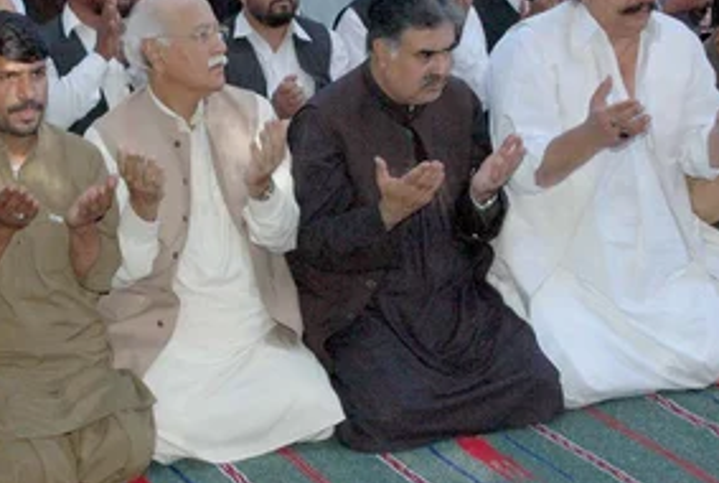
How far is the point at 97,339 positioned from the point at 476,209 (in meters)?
1.07

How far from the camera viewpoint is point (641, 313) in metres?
5.07

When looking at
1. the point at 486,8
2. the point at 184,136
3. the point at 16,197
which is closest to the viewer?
the point at 16,197

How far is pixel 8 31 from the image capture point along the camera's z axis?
4283 millimetres

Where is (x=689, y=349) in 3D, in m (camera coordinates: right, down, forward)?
(0.91, 0.30, 5.05)

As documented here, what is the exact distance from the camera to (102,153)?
4659mm

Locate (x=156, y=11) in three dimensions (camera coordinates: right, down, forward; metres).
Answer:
(-0.54, -0.61, 4.70)

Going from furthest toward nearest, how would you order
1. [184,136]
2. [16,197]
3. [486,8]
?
1. [486,8]
2. [184,136]
3. [16,197]

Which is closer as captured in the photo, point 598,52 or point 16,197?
point 16,197

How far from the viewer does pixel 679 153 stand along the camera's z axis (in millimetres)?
5144

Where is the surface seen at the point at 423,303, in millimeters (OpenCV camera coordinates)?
(173, 170, 4934)

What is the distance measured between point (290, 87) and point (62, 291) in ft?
3.71

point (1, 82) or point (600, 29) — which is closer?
point (1, 82)

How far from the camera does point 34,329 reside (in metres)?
4.48

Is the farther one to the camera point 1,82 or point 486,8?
point 486,8

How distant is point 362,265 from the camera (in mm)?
4761

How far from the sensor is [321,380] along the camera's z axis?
4818 millimetres

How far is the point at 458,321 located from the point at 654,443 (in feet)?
2.03

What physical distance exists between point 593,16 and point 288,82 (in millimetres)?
917

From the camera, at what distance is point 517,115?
5.08 m

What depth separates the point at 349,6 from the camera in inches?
241

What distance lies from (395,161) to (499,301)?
0.53 m

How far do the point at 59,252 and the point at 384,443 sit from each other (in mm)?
977
